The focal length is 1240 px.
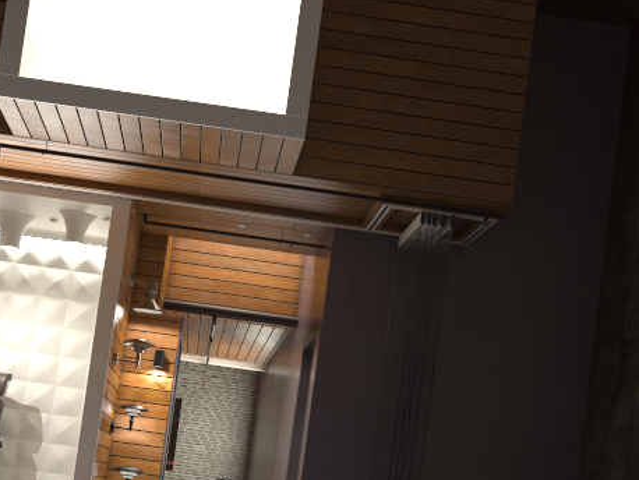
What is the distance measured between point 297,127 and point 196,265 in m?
5.36

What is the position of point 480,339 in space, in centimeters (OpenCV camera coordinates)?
(133, 83, 1032)

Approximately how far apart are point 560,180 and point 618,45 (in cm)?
127

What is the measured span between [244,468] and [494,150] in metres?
11.1

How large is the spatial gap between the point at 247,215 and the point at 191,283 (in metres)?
2.87

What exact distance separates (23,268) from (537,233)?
4722 millimetres

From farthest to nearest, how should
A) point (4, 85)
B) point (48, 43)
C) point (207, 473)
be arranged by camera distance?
point (207, 473) > point (48, 43) > point (4, 85)

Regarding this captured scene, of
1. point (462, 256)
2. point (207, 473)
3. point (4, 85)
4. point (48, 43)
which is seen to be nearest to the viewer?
point (4, 85)

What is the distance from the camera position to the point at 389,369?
961 cm

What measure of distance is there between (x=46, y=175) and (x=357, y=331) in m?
2.82

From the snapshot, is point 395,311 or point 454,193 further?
point 395,311

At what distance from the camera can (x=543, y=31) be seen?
10.9 meters

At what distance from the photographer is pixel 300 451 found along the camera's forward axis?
1038cm

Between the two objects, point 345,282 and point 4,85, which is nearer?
point 4,85

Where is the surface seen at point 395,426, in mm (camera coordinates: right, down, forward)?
(555, 1348, 8937)

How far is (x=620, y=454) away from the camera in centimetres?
931

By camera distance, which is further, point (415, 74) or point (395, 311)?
point (395, 311)

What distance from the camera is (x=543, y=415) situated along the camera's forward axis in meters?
10.3

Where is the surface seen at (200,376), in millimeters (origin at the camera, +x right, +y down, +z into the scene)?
(-1879, 2135, 19370)

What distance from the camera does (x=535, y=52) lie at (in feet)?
35.5

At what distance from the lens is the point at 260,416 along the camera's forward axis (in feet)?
58.1

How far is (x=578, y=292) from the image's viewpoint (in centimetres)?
1048

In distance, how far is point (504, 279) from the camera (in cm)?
1044
